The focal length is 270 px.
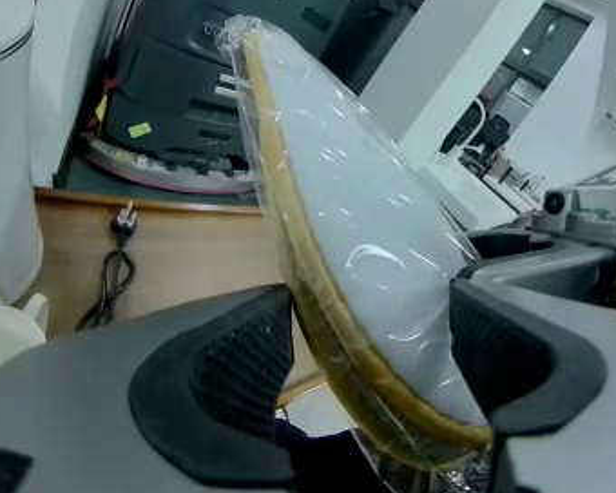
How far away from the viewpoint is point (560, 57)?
119.60 inches

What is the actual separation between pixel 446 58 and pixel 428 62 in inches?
2.22

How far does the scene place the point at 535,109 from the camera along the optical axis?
3535mm

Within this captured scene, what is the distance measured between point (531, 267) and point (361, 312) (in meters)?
0.083

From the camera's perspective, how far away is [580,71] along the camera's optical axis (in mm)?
2669

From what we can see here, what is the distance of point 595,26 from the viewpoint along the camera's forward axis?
2111 mm

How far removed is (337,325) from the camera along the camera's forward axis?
0.320 ft

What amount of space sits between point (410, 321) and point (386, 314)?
0.010m

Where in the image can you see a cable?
(120, 256)

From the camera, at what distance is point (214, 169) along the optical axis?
90.2 centimetres

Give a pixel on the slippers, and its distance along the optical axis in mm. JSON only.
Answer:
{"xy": [361, 225], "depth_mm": 105}

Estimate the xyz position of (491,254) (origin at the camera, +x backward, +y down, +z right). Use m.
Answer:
(-0.173, 0.013, 0.130)

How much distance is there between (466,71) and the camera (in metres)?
0.541

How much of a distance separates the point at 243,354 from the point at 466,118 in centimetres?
139.8

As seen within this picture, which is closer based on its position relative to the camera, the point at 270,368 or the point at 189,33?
the point at 270,368

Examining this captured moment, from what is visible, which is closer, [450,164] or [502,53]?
[502,53]

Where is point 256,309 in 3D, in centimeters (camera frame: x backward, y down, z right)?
(-8.6, 1.9, -1.5)

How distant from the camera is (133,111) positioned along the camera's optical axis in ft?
2.157
